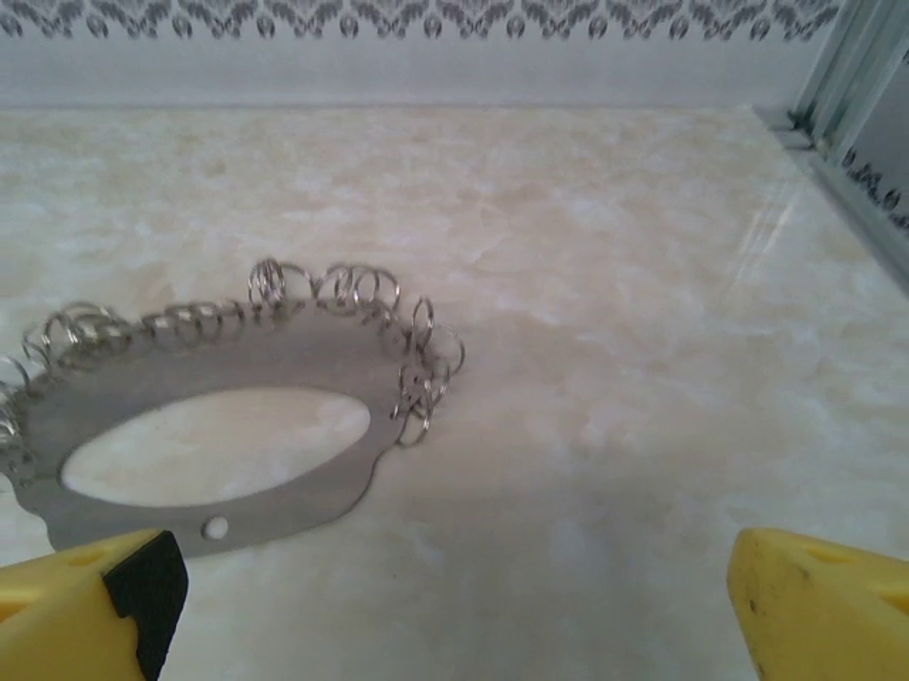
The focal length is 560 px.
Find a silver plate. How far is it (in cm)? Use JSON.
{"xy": [320, 348], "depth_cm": 24.7}
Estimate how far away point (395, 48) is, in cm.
40.9
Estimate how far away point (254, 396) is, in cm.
22.9
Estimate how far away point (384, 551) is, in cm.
18.7
